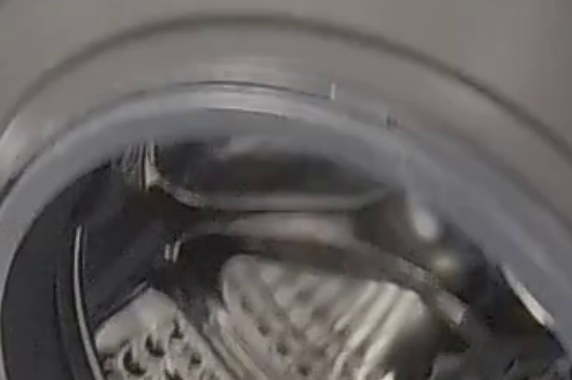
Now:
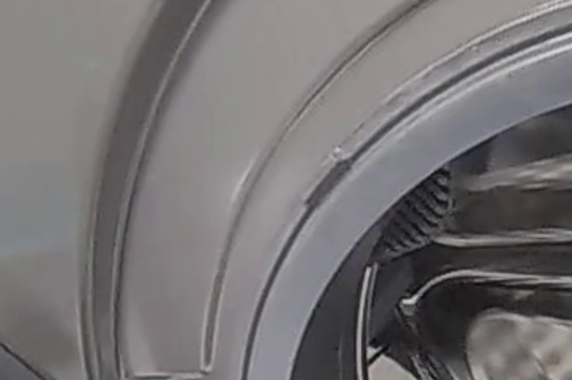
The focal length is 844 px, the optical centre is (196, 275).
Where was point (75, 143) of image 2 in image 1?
out of view
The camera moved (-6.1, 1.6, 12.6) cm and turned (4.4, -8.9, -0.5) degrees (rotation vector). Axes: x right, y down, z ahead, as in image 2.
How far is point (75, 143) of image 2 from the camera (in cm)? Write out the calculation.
Match in image 1: out of view, so can't triangulate
Depth ≈ 29.3 cm
